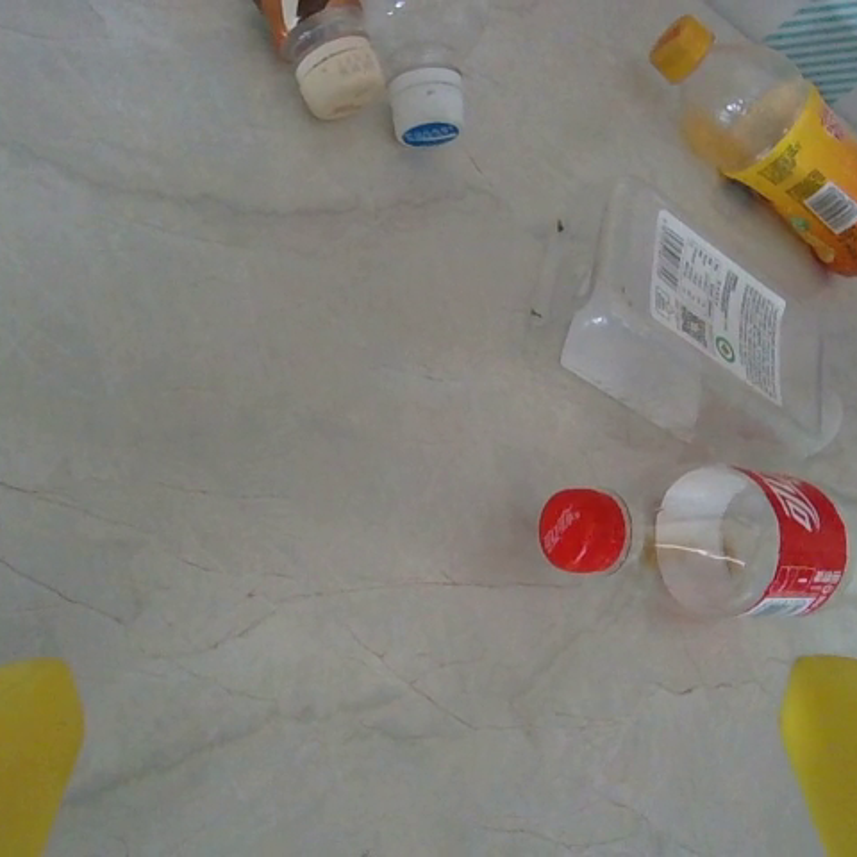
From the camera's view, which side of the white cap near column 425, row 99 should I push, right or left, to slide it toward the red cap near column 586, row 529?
Left

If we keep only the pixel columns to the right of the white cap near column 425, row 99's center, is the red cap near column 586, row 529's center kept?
Yes

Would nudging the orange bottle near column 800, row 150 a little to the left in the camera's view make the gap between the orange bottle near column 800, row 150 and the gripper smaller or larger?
Smaller

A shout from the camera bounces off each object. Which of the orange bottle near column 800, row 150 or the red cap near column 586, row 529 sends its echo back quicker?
The red cap

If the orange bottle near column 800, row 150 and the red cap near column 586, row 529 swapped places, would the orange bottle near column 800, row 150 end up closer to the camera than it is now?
Yes

